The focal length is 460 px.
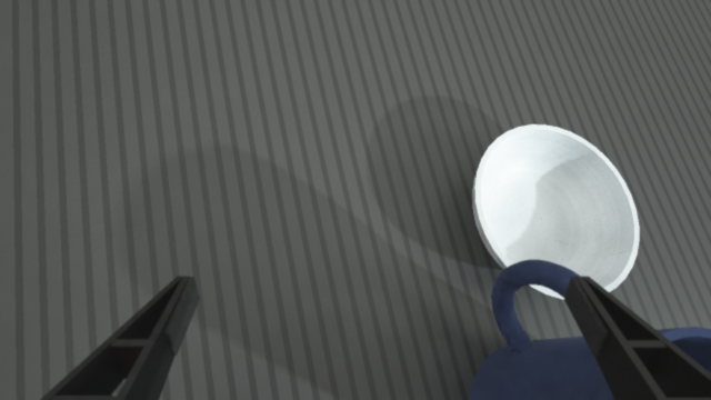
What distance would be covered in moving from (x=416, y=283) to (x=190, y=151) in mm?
130

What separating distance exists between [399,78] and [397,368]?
0.161 meters

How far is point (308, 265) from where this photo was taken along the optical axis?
22.1 centimetres

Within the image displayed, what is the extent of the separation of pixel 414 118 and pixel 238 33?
0.360 ft

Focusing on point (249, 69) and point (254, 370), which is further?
point (249, 69)

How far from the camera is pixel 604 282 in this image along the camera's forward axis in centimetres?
22.7

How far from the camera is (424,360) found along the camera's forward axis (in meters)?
0.219

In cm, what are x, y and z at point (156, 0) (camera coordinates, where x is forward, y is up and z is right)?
(24.9, 10.9, -10.9)

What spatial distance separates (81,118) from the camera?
0.716 feet

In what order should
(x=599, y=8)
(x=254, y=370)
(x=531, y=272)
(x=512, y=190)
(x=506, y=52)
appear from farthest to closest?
(x=599, y=8) → (x=506, y=52) → (x=512, y=190) → (x=254, y=370) → (x=531, y=272)

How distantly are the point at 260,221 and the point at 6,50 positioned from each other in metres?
0.148

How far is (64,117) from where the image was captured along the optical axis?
0.217m

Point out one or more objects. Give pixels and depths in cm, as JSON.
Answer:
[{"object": "mug", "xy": [558, 357], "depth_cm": 17.5}, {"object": "bowl", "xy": [556, 206], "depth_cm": 26.2}]

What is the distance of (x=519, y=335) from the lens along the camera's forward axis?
205 millimetres

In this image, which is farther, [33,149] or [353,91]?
[353,91]

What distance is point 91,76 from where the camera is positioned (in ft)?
0.743

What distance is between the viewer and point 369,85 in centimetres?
26.4

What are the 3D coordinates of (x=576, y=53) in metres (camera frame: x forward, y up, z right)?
(0.313, 0.100, 0.151)
